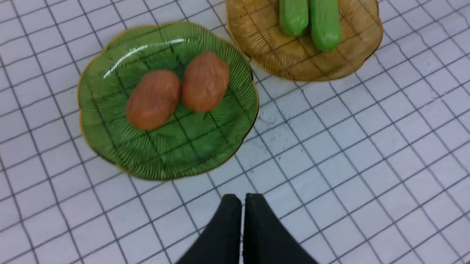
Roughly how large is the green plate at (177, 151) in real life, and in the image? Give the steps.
Actual size ≈ 24.3 cm
Edge pixels: (80, 112), (256, 90)
Size in the image = √((256 − 80)² + (112 − 90)²) = 177 px
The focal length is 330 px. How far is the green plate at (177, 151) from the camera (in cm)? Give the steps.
Distance from the camera = focal length × actual size ÷ size in the image = 330 × 24.3 ÷ 177 = 45.3 cm
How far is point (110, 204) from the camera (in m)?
0.444
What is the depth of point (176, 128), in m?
0.483
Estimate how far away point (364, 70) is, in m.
0.543
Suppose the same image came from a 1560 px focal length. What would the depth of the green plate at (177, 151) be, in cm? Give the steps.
Distance from the camera = focal length × actual size ÷ size in the image = 1560 × 24.3 ÷ 177 = 214.2 cm
